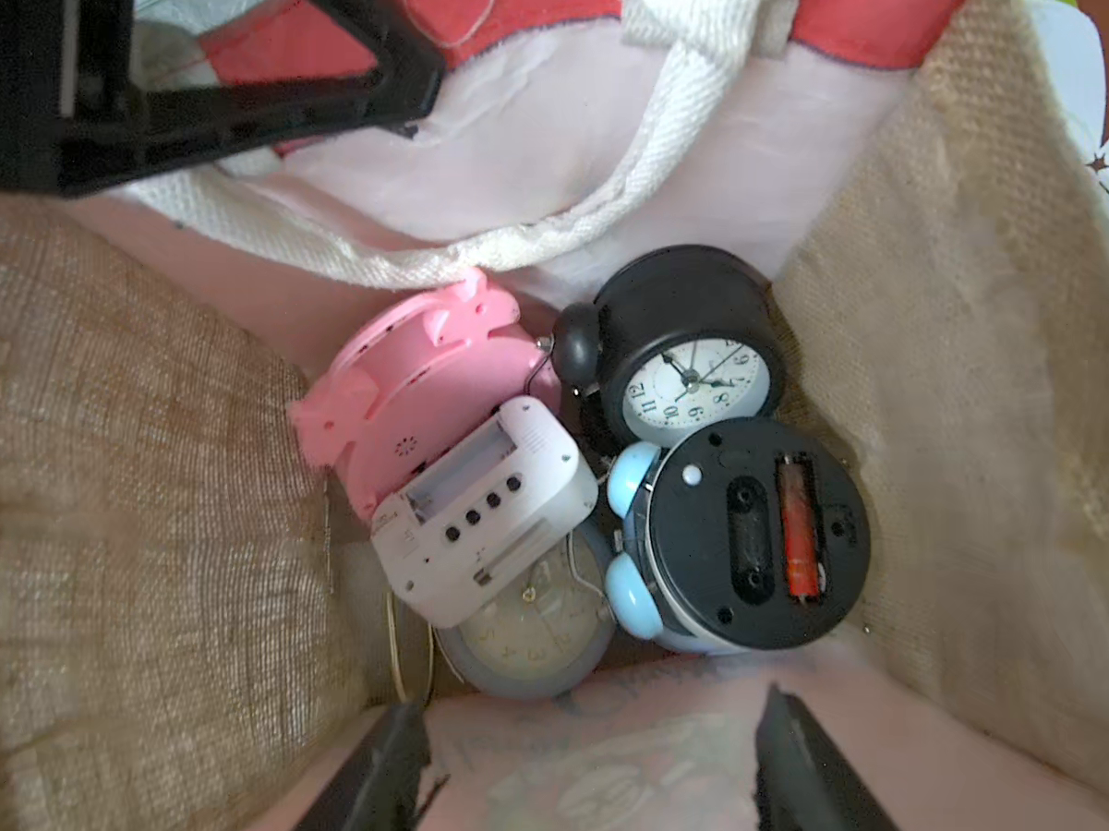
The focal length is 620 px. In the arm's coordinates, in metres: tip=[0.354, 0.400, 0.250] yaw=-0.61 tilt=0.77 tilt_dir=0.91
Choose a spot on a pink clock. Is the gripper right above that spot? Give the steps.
Pink clock: pixel (443, 356)
Going straight down, the gripper lands at: (558, 643)
Gap right in the picture ≈ -0.048 m
Gap up in the picture ≈ 0.102 m
Picture right, in the arm's axes = (cos(yaw), sin(yaw)) = (cos(-0.61), sin(-0.61)) = (0.820, -0.573)
Picture up, in the arm's axes = (-sin(yaw), cos(yaw)) = (0.573, 0.820)
Move = gap right × picture right + gap up × picture up = -0.048 × (0.820, -0.573) + 0.102 × (0.573, 0.820) = (0.019, 0.111) m
New position = tip + move = (0.354, 0.400) + (0.019, 0.111) = (0.373, 0.511) m
Distance to move = √(0.019² + 0.111²) = 0.113 m
Lined up (within 0.02 m)? 0.113 ≥ 0.02, so no
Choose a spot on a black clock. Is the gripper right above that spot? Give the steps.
Black clock: pixel (670, 342)
Going straight down, the gripper lands at: (558, 643)
Gap right in the picture ≈ 0.043 m
Gap up in the picture ≈ 0.112 m
Picture right, in the arm's axes = (cos(yaw), sin(yaw)) = (cos(-0.61), sin(-0.61)) = (0.820, -0.573)
Picture up, in the arm's axes = (-sin(yaw), cos(yaw)) = (0.573, 0.820)
Move = gap right × picture right + gap up × picture up = 0.043 × (0.820, -0.573) + 0.112 × (0.573, 0.820) = (0.099, 0.067) m
New position = tip + move = (0.354, 0.400) + (0.099, 0.067) = (0.453, 0.467) m
Distance to move = √(0.099² + 0.067²) = 0.120 m
Lined up (within 0.02 m)? 0.120 ≥ 0.02, so no
